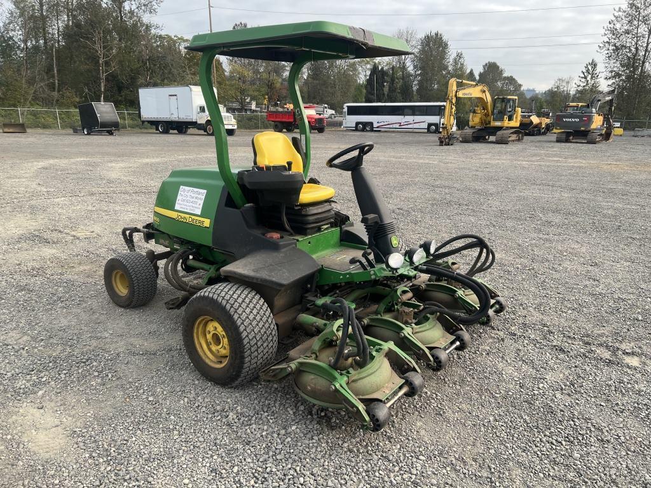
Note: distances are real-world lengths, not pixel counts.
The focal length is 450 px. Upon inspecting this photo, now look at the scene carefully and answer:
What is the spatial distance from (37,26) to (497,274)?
4719 centimetres

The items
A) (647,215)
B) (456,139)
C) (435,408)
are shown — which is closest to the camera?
(435,408)

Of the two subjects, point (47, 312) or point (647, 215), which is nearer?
point (47, 312)

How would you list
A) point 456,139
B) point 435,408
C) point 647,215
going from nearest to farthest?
point 435,408
point 647,215
point 456,139

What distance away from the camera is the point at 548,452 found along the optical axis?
8.40 feet

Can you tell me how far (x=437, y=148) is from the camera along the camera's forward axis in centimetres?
2212

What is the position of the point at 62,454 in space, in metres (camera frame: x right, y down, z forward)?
(-1.45, 1.16, 2.50)

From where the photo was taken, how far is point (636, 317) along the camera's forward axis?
13.9 ft

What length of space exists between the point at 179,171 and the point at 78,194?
6291 millimetres

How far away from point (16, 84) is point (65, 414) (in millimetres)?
41423

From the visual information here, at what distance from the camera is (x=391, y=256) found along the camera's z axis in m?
3.07

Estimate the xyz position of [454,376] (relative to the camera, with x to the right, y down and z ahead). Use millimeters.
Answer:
(928, 956, 3275)

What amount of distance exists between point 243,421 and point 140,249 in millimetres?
4125

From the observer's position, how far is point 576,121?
81.3 feet

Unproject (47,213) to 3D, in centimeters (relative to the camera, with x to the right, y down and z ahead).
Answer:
(-477, -52, 779)

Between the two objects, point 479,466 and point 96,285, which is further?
point 96,285

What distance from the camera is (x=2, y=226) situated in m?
6.98

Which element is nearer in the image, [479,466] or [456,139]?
[479,466]

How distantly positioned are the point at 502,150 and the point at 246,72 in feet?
97.0

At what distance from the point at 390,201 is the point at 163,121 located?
26870mm

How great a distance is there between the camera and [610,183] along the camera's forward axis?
11.6 m

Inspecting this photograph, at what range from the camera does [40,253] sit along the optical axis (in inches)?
231

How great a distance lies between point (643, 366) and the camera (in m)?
3.45
